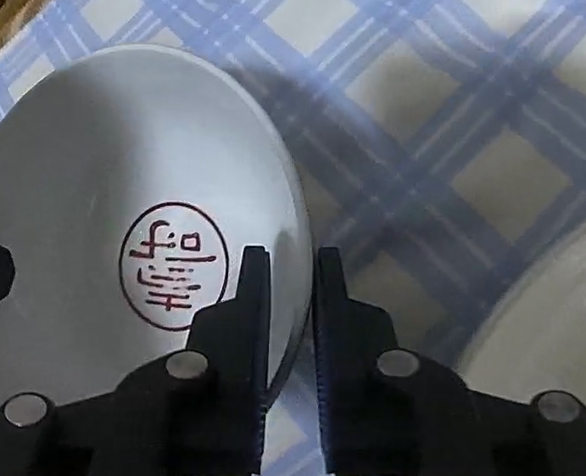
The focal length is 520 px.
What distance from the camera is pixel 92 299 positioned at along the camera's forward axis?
0.17 meters

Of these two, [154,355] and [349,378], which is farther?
[154,355]

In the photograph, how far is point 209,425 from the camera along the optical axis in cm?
7.8

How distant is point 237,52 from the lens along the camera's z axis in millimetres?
199

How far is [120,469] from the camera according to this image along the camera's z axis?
2.50 inches

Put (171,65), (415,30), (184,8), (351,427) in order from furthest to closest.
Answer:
(184,8) → (415,30) → (171,65) → (351,427)

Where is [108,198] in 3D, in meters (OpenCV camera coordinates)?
(-0.061, -0.011, 0.166)

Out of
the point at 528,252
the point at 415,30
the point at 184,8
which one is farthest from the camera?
the point at 184,8

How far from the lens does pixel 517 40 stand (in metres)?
0.17

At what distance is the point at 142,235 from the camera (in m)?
0.17

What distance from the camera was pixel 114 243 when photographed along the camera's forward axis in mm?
167

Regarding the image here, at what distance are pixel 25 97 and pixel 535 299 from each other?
0.489 feet

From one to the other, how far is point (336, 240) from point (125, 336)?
76 mm

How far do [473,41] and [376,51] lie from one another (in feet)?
0.12

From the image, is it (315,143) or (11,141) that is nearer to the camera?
(11,141)

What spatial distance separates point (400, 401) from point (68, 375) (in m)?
0.11

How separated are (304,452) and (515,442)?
0.325ft

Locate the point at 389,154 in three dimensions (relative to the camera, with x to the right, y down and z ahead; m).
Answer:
(0.032, -0.027, 0.172)

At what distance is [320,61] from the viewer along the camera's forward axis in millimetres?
185

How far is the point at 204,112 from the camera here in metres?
0.14

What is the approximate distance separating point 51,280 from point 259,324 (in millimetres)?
95

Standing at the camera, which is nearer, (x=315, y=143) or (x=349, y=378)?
(x=349, y=378)

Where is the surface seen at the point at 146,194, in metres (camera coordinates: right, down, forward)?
(-0.047, -0.013, 0.165)
